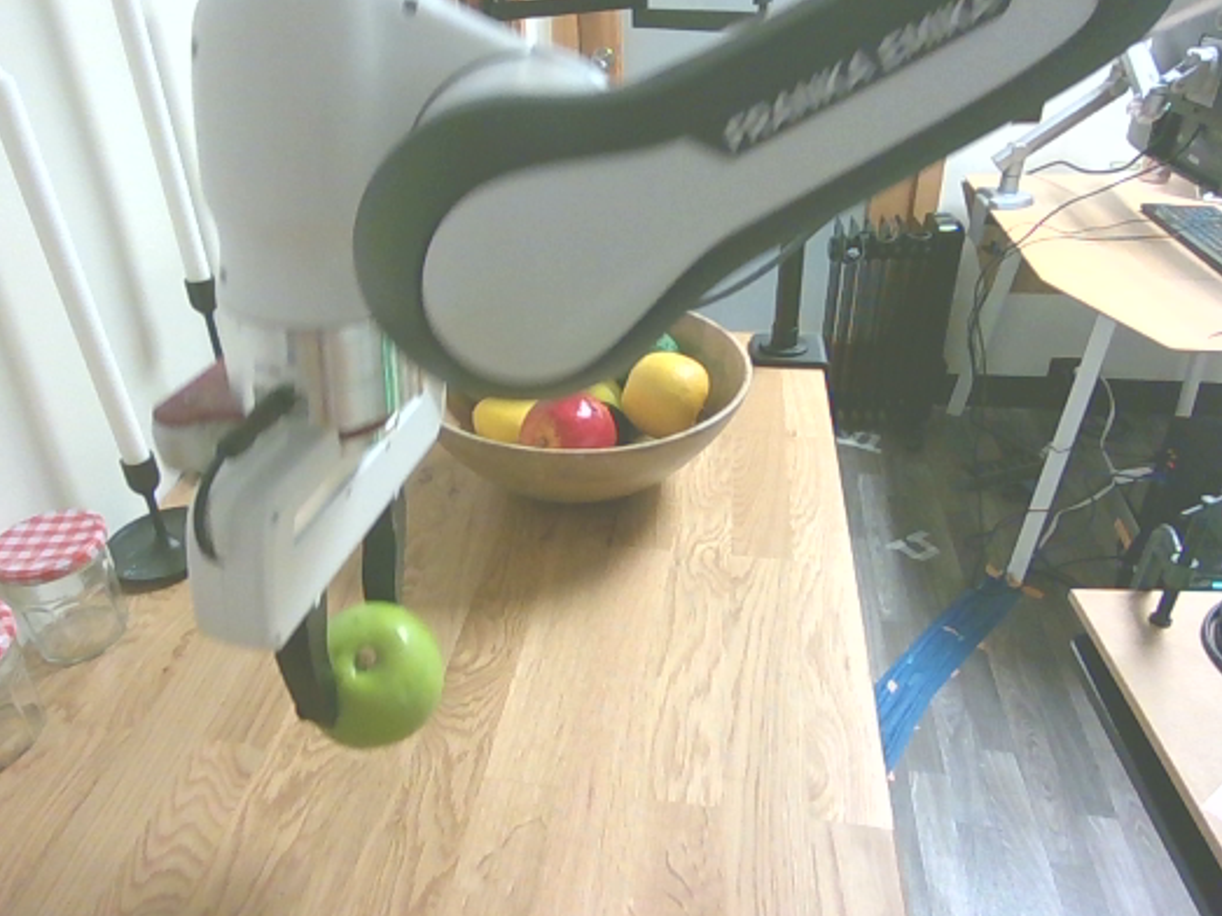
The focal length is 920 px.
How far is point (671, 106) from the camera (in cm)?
25.4
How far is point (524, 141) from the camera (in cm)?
25.4
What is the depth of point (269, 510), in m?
0.352
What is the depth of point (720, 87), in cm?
25.3
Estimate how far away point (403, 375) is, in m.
0.393
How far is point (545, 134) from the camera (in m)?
0.254
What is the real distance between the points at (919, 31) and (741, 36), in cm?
4.7
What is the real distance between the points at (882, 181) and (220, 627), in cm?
29.1
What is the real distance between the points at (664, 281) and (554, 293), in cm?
3.4
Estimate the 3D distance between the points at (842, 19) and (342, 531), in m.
0.287
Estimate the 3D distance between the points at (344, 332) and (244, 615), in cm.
11.8
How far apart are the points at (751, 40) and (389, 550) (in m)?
0.339
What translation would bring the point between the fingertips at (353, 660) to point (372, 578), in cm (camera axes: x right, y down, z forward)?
0.8, -4.2, 1.5
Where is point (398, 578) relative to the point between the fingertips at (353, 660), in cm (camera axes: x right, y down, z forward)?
2.2, -4.2, 1.6
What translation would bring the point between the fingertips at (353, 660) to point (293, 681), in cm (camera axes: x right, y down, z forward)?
-2.1, -0.3, -5.0
